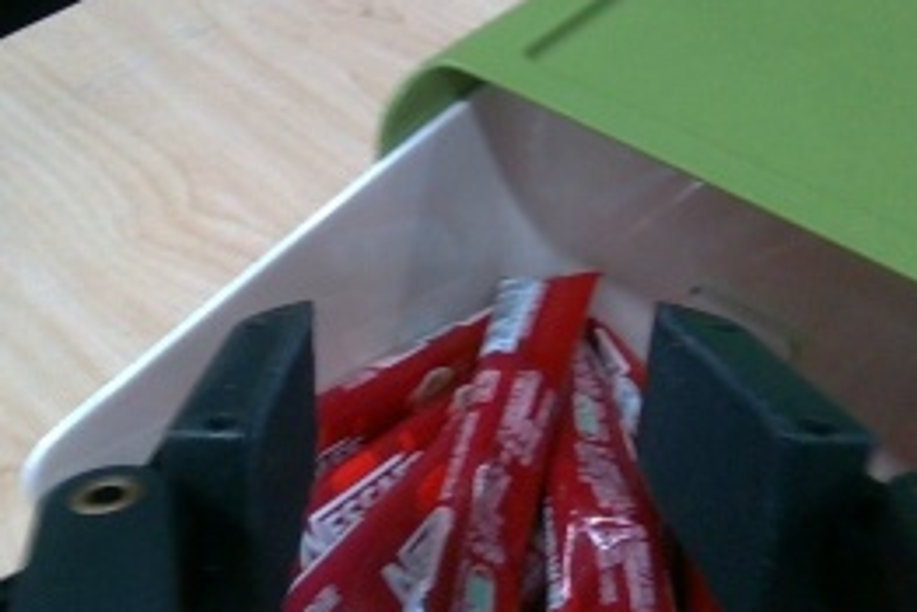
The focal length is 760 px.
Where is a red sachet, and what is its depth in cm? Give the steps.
Pixel: (614, 610)
Opposite edges: (552, 560), (663, 545)
Size in the image = sqrt((663 - 552)^2 + (560 - 545)^2) = 112 px
Actual size: about 2.1 cm
Depth = focal length * actual size / size in the image = 760 * 2.1 / 112 = 14.2 cm
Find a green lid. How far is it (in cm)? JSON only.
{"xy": [876, 64], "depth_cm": 14.8}
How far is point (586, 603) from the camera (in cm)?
13.3
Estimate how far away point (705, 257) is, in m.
0.163
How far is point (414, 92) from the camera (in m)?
0.149
